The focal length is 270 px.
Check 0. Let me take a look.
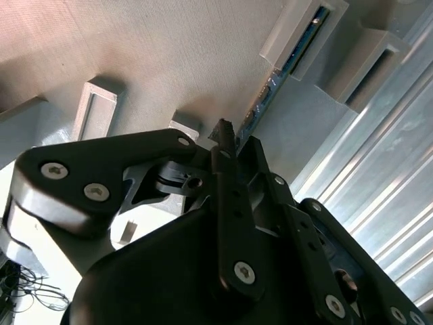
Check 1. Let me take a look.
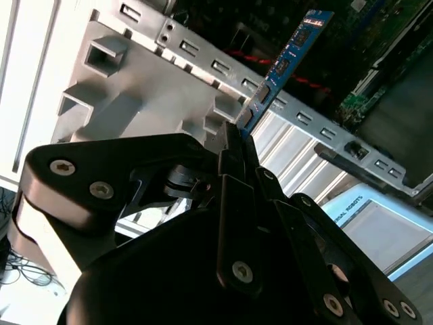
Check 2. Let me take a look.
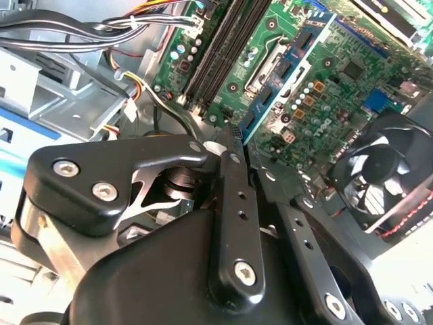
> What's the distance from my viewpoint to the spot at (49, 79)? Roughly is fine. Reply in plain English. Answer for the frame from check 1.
34 cm.
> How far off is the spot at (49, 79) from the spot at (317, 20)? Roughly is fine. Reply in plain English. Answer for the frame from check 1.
They're about 33 cm apart.
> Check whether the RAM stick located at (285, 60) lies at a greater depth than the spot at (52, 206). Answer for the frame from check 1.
Yes.
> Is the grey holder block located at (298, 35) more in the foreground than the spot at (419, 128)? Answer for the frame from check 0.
Yes.
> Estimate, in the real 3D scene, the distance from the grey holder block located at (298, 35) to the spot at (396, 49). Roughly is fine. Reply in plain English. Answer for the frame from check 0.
Estimated: 4 cm.
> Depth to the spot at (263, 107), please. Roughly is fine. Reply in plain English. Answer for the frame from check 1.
Looks like 15 cm.
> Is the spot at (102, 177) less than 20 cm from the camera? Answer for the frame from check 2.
Yes.
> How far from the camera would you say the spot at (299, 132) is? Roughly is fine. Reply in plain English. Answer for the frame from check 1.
Somewhere near 37 cm.
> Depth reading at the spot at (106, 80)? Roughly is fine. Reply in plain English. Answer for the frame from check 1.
I'd estimate 33 cm.
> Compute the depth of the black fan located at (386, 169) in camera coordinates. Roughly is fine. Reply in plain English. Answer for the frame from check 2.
The black fan located at (386, 169) sits about 23 cm away.
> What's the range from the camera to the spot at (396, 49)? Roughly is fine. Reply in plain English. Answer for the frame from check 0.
12 cm, roughly.
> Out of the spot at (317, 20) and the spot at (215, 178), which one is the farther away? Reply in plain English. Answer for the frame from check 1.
It's the spot at (317, 20).
